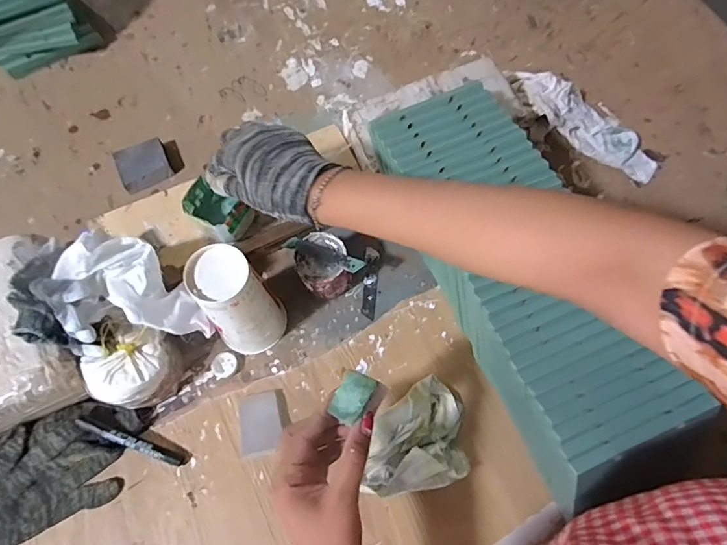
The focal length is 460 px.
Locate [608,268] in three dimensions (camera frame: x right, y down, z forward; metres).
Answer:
(0.148, -0.002, 0.275)

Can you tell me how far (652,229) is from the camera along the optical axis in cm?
26.6

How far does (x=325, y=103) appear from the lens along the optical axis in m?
0.736

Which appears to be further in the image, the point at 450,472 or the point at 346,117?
the point at 346,117

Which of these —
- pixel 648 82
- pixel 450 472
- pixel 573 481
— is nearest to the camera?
pixel 573 481

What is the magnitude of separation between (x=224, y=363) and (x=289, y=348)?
0.265ft

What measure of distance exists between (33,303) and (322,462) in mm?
351

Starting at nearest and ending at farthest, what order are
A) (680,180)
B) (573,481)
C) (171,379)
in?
(573,481) → (171,379) → (680,180)

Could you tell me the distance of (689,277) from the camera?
0.235 meters

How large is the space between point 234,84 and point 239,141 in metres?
0.377

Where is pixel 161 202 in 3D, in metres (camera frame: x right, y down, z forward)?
(-0.255, -0.088, 0.596)

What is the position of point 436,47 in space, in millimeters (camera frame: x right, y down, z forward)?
(122, -374, 768)

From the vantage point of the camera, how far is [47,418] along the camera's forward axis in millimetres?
556

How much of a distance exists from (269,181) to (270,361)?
0.272 m

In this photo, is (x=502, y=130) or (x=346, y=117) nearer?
(x=502, y=130)

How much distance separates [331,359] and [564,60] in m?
0.616

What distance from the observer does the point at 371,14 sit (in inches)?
31.22

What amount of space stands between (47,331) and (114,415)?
13.1cm

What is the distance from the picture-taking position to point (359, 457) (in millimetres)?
360

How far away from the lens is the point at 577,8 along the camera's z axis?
0.792 m

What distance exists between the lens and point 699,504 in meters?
0.247

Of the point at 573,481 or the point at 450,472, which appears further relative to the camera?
the point at 450,472

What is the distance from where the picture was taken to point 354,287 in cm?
62.6
